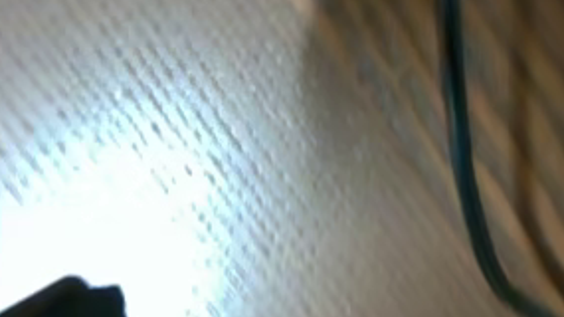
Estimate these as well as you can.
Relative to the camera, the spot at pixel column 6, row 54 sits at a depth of 17cm.
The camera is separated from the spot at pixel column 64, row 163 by 18cm.
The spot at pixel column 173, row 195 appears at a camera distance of 18cm.
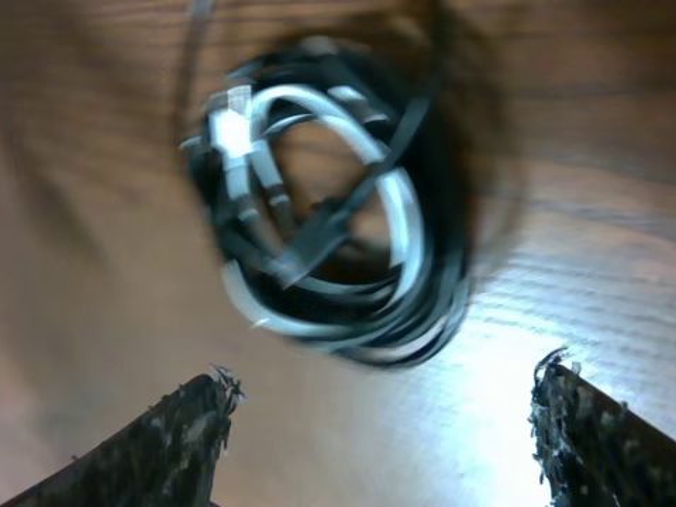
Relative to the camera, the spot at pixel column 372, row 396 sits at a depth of 20cm.
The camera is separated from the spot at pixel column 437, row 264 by 15cm.
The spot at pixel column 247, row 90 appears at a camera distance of 17cm.
